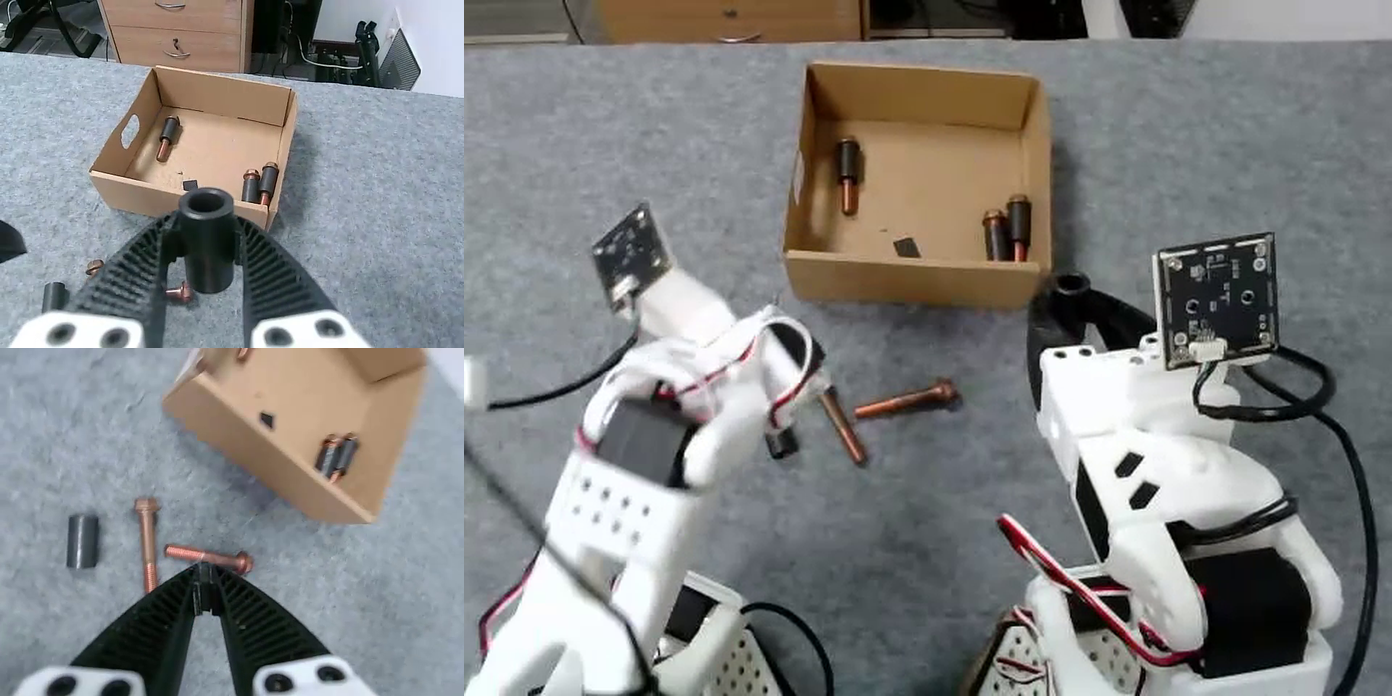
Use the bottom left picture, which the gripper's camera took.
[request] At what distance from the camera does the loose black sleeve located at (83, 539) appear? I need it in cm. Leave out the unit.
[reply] 20.7
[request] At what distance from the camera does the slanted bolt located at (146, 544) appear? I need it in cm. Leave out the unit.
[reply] 22.8
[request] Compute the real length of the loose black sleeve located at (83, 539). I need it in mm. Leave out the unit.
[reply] 34
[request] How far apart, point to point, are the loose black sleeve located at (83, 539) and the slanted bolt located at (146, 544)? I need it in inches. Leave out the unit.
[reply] 1.6
